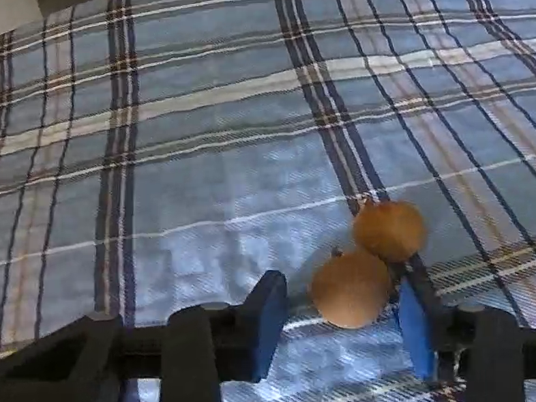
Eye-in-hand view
Question: If a hook dragged the brown fruit near (350, 286) horizontally until it reached the nearer side edge of the picture, would it move left or right?
Answer: right

Question: Which side of the brown fruit near (350, 286) would you tap to send it away from the middle of the picture, right or left?
Answer: left

